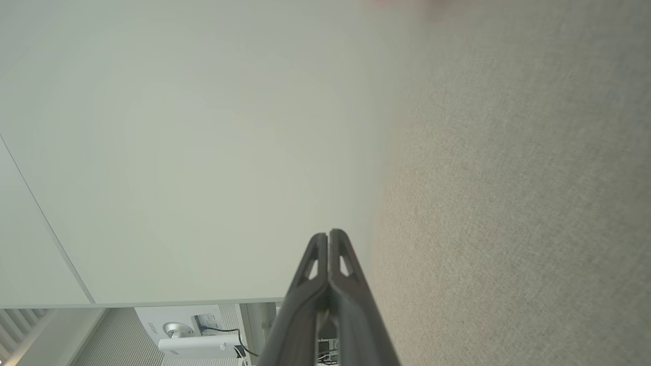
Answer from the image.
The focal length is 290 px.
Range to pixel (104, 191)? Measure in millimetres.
620
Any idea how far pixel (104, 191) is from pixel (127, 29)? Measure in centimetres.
34.0
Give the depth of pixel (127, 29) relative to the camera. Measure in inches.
18.4
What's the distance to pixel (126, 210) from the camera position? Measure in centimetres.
64.0
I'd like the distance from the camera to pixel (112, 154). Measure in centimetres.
58.0
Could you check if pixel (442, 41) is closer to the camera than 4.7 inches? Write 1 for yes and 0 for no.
0
